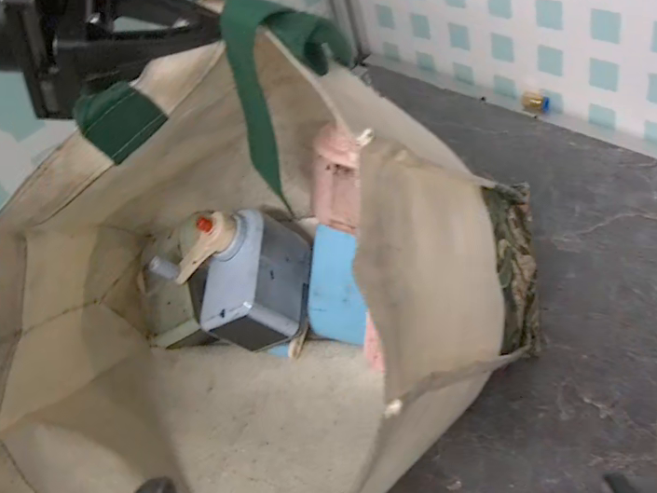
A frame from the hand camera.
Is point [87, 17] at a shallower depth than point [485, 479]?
yes
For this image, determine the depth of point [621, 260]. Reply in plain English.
That's 48.9 centimetres.
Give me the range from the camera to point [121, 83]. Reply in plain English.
Approximately 35.0 centimetres.
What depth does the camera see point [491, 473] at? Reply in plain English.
That's 41.2 centimetres.
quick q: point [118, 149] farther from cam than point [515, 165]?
no
